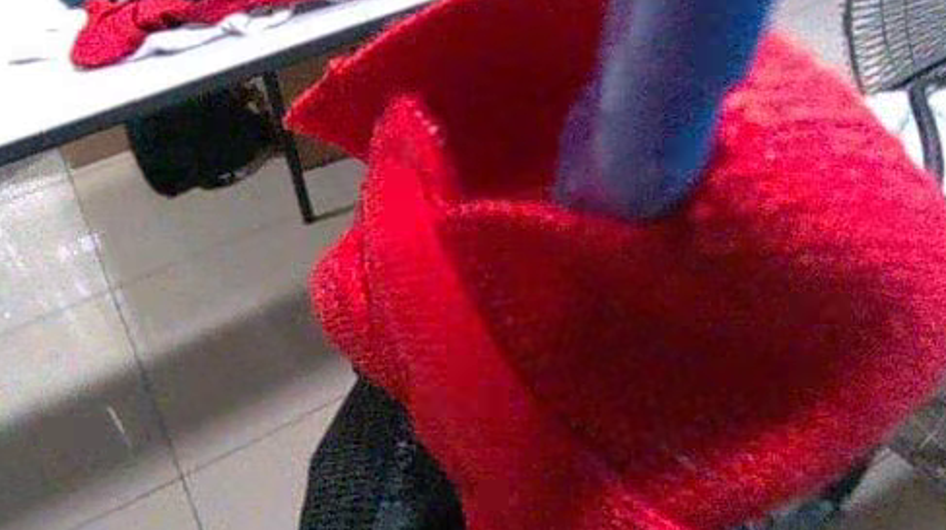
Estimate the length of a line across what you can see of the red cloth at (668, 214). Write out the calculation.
Actual span ≈ 4.1 cm
Endpoints: (394, 394), (856, 92)
Apparent span = √((856 - 394)² + (394 - 92)²) = 552 px
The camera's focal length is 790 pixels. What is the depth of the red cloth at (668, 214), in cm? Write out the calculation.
Distance = focal length · actual span / apparent span = 790 · 4.1 / 552 = 5.9 cm
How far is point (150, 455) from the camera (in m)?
1.184
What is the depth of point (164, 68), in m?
0.752
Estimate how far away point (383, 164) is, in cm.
6.2
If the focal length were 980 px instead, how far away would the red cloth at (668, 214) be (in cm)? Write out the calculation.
Distance = focal length · actual span / apparent span = 980 · 4.1 / 552 = 7.3 cm
